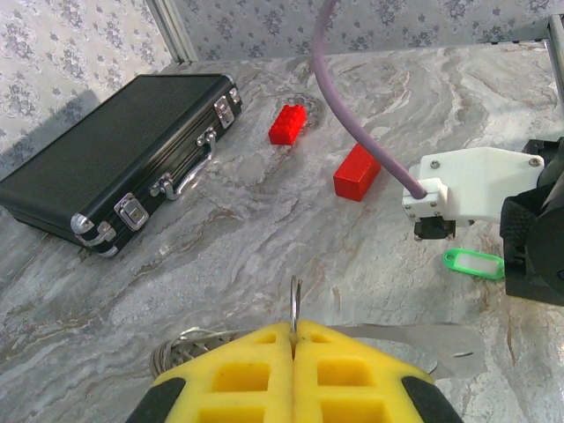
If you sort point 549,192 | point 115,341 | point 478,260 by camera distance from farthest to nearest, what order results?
point 115,341 > point 478,260 > point 549,192

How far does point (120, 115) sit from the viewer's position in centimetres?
48.7

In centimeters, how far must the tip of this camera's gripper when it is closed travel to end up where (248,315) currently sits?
22.7

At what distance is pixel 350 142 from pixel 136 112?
0.30m

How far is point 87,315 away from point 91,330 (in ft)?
0.07

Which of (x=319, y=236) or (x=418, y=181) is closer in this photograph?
(x=418, y=181)

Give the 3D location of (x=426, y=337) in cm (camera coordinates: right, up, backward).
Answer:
(10.7, -9.6, -26.3)

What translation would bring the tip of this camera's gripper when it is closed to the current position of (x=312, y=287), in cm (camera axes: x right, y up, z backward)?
(2.2, -3.3, -22.0)

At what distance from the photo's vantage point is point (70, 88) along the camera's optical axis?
60.2cm

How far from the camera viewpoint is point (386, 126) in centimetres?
44.6

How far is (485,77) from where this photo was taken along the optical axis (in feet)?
1.54

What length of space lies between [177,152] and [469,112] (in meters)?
0.37

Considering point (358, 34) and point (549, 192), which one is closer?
point (549, 192)

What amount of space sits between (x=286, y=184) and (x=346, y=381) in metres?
0.35

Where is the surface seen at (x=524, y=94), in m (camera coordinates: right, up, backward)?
(0.297, 0.146, -0.426)

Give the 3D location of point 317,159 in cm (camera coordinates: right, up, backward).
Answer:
(3.9, 6.6, -43.2)

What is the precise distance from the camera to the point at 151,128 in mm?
439

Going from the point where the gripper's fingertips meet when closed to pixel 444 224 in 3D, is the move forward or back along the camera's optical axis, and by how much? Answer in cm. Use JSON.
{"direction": "forward", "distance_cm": 11.5}

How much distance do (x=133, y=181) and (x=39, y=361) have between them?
0.20 meters

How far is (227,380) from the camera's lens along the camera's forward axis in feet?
0.23

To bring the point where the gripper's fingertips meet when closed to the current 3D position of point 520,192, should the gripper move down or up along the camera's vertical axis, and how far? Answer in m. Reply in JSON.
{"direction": "up", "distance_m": 0.046}

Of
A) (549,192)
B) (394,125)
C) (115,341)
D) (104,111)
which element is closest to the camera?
(549,192)

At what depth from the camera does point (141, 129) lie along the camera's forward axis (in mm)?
441

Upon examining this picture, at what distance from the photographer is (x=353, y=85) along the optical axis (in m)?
0.53

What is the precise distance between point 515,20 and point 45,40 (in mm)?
768

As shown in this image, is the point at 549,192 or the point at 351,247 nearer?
the point at 549,192

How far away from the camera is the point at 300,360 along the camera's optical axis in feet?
0.23
